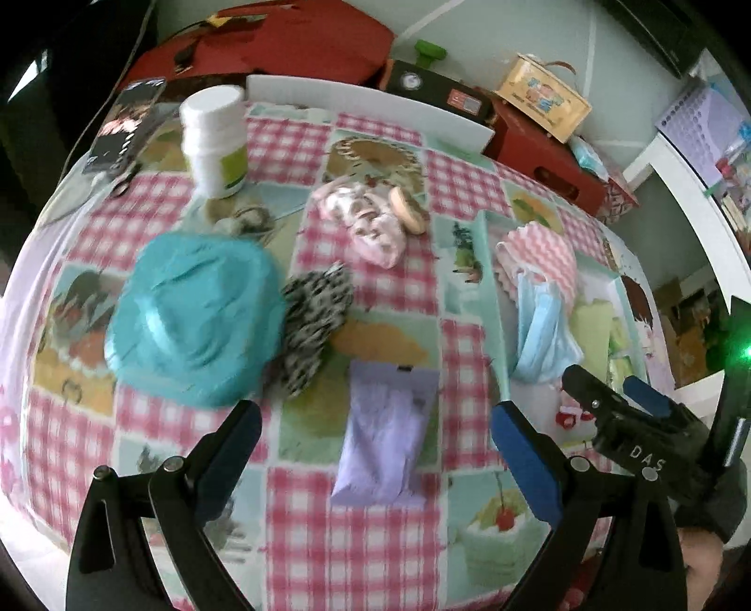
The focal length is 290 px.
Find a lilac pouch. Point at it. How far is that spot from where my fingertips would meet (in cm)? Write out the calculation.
Where the fingertips would meet: at (373, 398), depth ≈ 13.1 cm
Lilac pouch: at (385, 437), depth ≈ 17.3 cm
Forward = object depth - fingertip depth = 17.3 - 13.1 = 4.2 cm
Right of the fingertips ≈ 0.8 cm
Down from the fingertips ≈ 3.8 cm
Distance = √(forward² + right² + down²) = √(4.2² + 0.8² + 3.8²) = 5.7 cm
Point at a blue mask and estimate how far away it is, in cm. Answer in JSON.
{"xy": [540, 325], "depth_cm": 20.3}
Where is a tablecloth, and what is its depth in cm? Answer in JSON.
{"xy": [357, 541], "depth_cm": 15.3}
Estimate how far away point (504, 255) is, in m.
0.27
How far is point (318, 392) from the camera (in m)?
0.19
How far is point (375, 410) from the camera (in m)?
0.18
